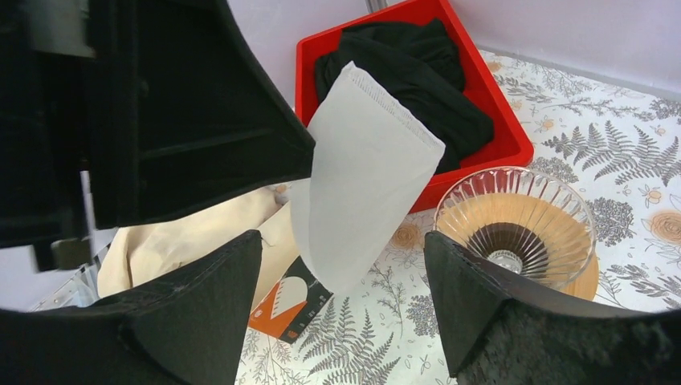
Report the depth value at the filter seen at (361, 193). In inches, please.
Answer: 6 inches
I need to know which is nearer the camera, the spot at (472, 112) or the spot at (268, 151).
Answer: The spot at (268, 151)
Which one is closer to the lens, the spot at (344, 224) or the spot at (99, 217), in this image?
Answer: The spot at (99, 217)
How far into the scene is the spot at (94, 68), counting from the camera in inches?
Answer: 3 inches
What's the spatial distance between the filter seen at (361, 193) and the spot at (268, 151) in inches?
Answer: 2 inches
What distance is the spot at (238, 144) from the camera at in inches?
Answer: 5 inches
How much distance separates the camera from the spot at (251, 361) in inches?
Answer: 17 inches
